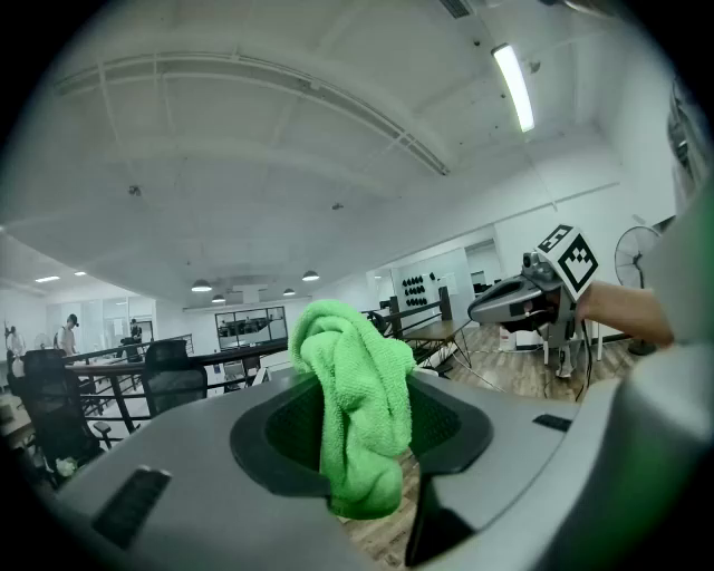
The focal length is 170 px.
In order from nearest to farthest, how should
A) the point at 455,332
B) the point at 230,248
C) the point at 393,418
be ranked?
the point at 393,418
the point at 455,332
the point at 230,248

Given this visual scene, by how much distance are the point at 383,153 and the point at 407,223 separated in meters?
1.593

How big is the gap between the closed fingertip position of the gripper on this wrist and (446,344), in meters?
3.394

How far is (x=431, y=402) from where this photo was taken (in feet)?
0.231

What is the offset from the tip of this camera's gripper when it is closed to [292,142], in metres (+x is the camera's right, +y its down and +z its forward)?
(-0.991, -2.208, 1.851)

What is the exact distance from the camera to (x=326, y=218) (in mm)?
3994

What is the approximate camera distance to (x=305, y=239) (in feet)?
15.121

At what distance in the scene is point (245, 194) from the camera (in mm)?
2612

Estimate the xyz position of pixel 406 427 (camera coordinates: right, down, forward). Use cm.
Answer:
(2.9, 8.5, 8.2)

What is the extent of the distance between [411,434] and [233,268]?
654.4 cm

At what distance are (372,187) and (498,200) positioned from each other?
2454 millimetres

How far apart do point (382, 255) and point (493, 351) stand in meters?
3.168

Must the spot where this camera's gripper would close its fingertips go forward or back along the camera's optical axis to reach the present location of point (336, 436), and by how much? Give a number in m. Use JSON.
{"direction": "back", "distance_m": 0.025}

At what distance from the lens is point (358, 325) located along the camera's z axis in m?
0.104

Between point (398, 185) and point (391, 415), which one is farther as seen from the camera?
point (398, 185)

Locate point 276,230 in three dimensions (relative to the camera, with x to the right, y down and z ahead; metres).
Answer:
(-2.097, -1.427, 3.907)

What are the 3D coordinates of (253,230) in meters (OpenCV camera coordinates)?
(-2.570, -1.378, 3.626)

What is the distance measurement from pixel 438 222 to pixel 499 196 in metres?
1.215

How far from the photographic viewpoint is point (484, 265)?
450.2 centimetres

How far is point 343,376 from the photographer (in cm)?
9.1

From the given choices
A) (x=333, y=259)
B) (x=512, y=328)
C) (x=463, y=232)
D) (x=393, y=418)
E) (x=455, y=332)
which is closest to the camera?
(x=393, y=418)

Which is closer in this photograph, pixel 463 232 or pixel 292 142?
pixel 292 142

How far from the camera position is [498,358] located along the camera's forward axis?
211.7cm

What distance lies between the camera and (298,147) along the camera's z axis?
2083 mm

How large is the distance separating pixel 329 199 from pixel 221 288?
5.275 metres

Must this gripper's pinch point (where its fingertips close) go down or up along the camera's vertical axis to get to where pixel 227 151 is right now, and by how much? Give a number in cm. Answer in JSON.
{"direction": "up", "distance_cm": 203.9}
